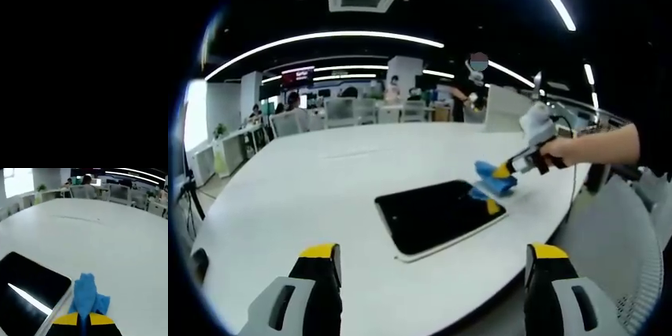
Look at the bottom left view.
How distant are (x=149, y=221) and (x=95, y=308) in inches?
25.77

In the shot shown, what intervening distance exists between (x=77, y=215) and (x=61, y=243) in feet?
0.906

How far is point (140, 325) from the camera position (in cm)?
12.4

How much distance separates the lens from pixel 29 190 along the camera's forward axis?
12.836 ft

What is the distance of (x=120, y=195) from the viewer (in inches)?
68.02

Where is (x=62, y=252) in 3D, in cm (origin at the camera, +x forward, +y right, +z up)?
(27.6, -5.7, 0.0)

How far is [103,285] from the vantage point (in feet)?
0.633

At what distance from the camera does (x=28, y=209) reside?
2.524 ft

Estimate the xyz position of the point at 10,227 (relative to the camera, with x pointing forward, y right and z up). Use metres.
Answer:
(0.464, -0.394, 0.149)

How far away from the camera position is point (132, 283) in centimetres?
19.8

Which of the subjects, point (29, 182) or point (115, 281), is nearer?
point (115, 281)

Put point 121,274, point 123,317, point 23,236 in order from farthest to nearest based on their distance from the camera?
point 23,236 > point 121,274 > point 123,317

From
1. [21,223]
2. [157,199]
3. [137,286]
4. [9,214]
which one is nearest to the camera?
[137,286]

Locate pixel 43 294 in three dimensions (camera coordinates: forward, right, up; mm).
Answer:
(166, -71, -73)

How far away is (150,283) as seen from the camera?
0.641 feet

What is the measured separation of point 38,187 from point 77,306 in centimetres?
453.6

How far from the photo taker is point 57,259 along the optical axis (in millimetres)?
253

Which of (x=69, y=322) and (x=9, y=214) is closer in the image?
(x=69, y=322)

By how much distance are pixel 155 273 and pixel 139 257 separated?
6.6 centimetres

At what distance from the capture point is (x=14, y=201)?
3.498 meters

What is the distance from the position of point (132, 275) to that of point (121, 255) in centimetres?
6.8

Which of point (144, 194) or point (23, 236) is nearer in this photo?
point (23, 236)

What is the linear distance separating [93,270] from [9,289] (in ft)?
0.616
